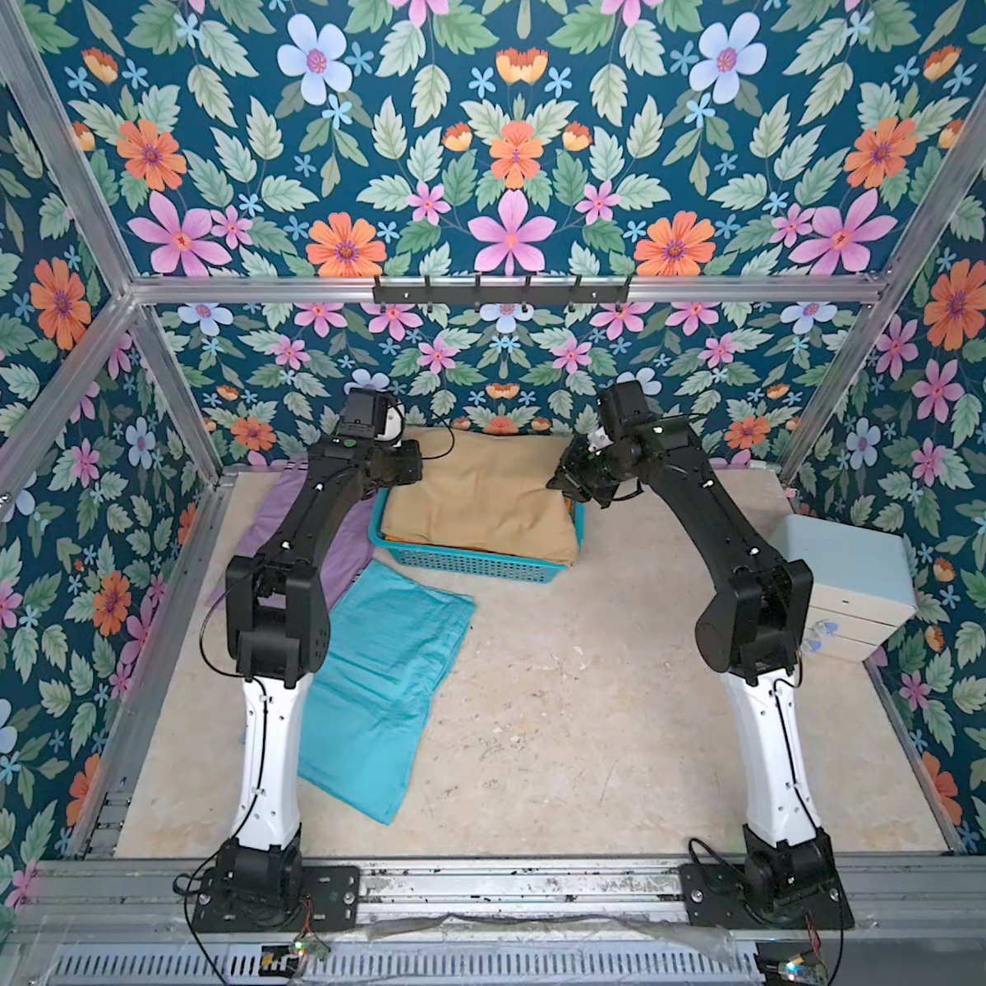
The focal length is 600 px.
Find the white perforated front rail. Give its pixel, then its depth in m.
(436, 964), 0.713 m
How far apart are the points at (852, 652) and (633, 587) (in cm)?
34.1
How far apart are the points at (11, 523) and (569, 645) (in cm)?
79.0
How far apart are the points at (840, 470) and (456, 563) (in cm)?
72.7
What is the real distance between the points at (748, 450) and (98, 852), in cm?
130.4
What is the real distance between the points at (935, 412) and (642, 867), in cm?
77.1
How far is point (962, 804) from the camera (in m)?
0.845
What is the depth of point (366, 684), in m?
0.912
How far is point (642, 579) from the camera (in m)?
1.067
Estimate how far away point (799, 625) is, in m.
0.639
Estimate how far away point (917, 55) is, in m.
0.734
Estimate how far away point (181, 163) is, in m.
0.824
